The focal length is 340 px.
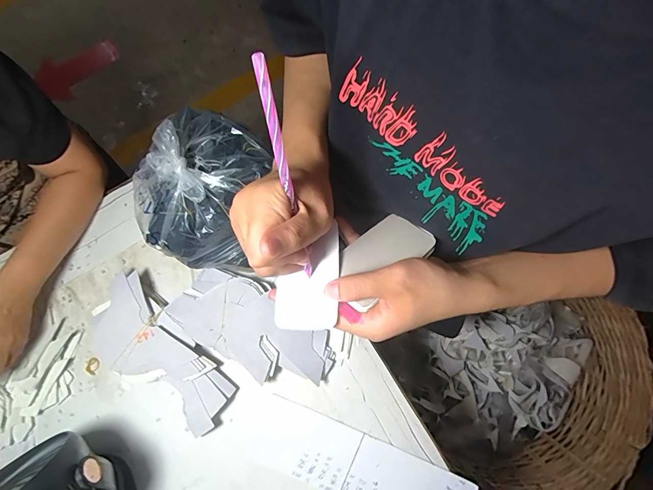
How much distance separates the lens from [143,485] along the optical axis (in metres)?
0.491

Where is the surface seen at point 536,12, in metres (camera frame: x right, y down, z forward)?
(0.105, -0.116, 0.171)

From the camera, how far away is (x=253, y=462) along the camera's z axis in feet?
1.622

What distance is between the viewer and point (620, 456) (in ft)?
2.509

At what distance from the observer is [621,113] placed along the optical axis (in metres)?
0.179

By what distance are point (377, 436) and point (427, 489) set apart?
0.311ft

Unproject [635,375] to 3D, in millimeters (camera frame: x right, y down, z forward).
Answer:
(745, 316, 826)

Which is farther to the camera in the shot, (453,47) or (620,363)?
(620,363)

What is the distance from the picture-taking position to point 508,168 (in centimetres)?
22.7

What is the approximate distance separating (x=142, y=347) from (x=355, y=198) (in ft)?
1.214

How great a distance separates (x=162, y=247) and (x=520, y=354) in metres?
0.902

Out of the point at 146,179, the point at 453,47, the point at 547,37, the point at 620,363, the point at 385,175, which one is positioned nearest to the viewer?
the point at 547,37

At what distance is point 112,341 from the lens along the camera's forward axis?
19.11 inches

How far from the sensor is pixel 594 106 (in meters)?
0.183

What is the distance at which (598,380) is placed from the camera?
916mm

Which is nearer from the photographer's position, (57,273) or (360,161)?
(360,161)

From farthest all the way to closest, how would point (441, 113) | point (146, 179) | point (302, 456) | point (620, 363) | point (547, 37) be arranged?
point (620, 363) > point (302, 456) > point (146, 179) > point (441, 113) > point (547, 37)

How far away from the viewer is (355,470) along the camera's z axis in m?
0.486

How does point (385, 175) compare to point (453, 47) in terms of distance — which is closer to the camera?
point (453, 47)

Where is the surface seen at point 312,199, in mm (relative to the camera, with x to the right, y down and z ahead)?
(-11, -34, 257)

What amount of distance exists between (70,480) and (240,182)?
361mm

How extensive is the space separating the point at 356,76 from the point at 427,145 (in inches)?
3.08

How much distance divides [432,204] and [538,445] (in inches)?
38.45
